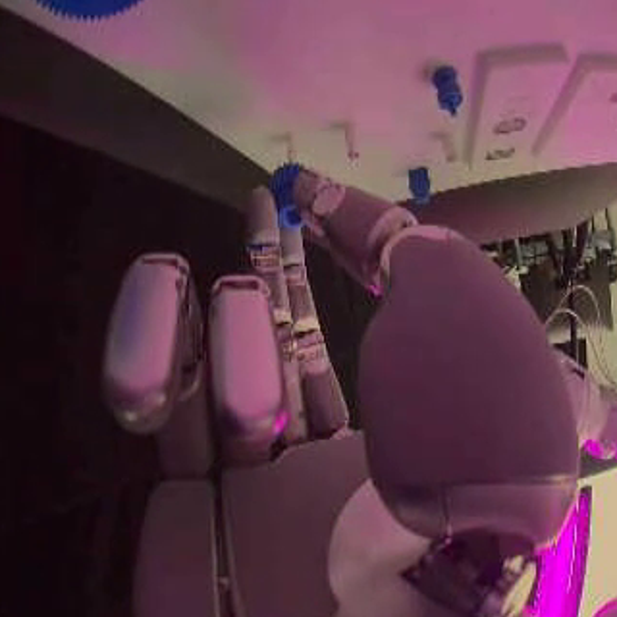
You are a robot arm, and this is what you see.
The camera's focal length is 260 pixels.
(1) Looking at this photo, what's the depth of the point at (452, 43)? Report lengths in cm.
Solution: 8.6 centimetres
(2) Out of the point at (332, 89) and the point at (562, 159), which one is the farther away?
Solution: The point at (562, 159)
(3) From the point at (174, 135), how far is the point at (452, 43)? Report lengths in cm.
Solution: 16.9 centimetres
